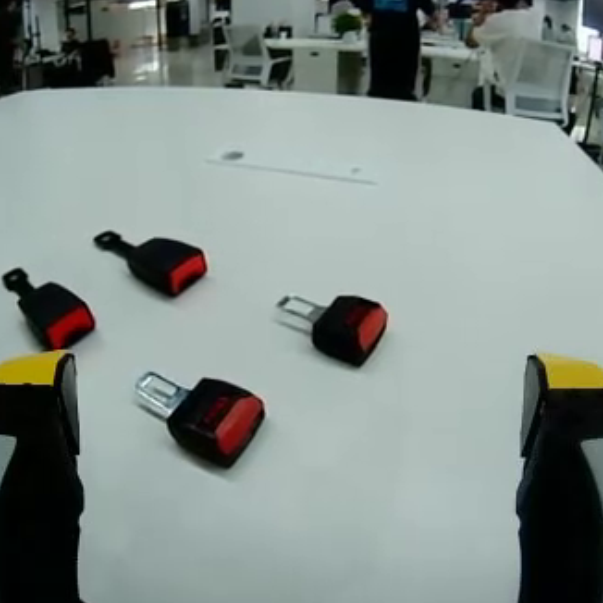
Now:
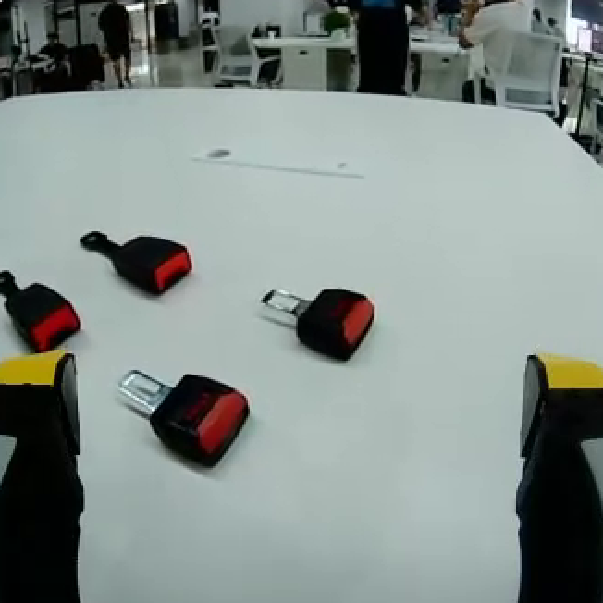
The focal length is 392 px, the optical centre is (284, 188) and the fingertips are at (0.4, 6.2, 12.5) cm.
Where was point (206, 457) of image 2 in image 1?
[223, 459]
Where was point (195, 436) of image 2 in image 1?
[213, 439]
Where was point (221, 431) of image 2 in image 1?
[238, 434]
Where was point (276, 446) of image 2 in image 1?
[288, 449]
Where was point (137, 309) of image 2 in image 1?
[152, 311]
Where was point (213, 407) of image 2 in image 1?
[231, 411]
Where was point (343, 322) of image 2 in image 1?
[357, 329]
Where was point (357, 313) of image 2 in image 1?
[371, 320]
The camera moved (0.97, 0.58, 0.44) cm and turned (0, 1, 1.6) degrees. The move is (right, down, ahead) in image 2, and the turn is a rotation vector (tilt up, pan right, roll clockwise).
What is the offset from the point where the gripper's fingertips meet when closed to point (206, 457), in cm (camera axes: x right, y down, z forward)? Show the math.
Match in image 1: (223, 459)
Lens distortion: too large to triangulate
Depth by eye: about 18.8 cm
Right of the camera: about -4.6 cm
Down from the camera: about 15.9 cm
Offset = (right, down, depth) - fingertips = (-4.6, 15.9, 18.8) - (0.4, 6.2, 12.5) = (-5.0, 9.7, 6.3) cm
If I closed now, would that point be between the fingertips? no
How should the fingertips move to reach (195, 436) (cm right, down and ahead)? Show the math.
Match in image 1: (213, 439)
Lens distortion: too large to triangulate
Depth by eye: about 18.7 cm
Right of the camera: about -5.1 cm
Down from the camera: about 14.2 cm
Offset = (right, down, depth) - fingertips = (-5.1, 14.2, 18.7) - (0.4, 6.2, 12.5) = (-5.5, 8.0, 6.2) cm
If I closed now, would that point be between the fingertips? no
